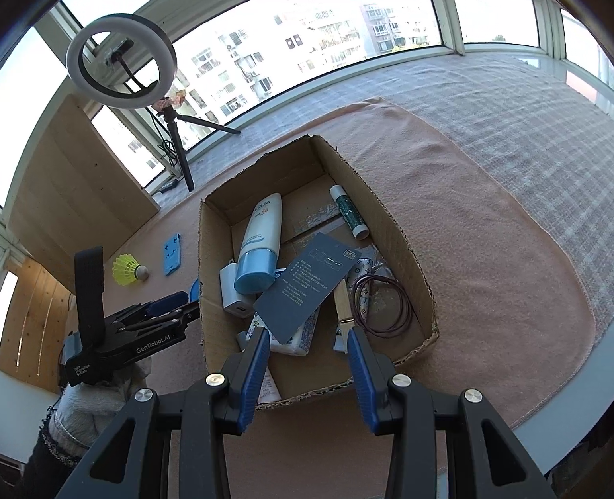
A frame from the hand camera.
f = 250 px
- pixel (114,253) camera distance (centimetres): 54.0
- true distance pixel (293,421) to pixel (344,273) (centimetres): 13.6
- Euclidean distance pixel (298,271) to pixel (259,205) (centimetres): 12.3
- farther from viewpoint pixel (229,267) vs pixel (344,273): pixel (229,267)
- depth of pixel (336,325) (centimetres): 20.4
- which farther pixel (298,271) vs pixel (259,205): pixel (259,205)
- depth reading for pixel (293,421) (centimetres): 17.5
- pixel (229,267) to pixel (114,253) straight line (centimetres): 55.0
